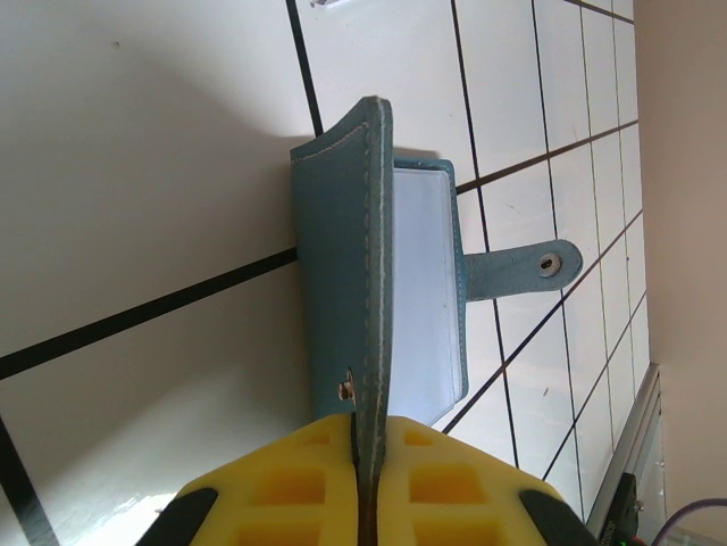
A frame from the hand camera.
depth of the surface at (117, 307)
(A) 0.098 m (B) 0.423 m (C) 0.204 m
A
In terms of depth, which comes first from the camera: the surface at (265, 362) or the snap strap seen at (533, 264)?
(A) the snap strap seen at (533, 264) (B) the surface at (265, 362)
B
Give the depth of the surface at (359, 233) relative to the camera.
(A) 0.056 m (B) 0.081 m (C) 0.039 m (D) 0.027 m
B
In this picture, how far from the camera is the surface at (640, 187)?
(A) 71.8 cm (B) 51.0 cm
B
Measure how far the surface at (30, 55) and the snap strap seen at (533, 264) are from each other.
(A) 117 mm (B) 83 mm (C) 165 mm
C
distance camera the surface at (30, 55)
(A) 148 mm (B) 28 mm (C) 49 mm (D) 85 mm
D
